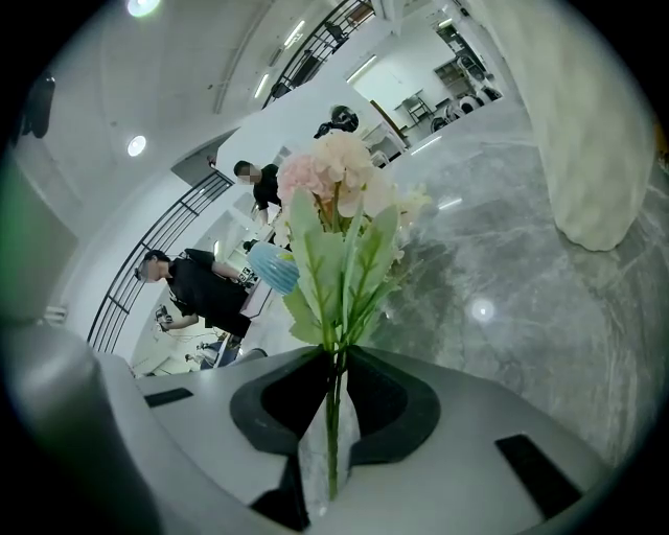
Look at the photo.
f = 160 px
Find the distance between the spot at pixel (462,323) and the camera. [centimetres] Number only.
8.6
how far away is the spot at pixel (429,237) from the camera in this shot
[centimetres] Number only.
15.1
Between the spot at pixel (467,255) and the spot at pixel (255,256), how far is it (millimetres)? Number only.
216
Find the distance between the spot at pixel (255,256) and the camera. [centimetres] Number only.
17.6
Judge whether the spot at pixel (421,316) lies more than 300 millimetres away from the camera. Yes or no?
No
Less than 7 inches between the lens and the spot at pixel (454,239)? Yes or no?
Yes
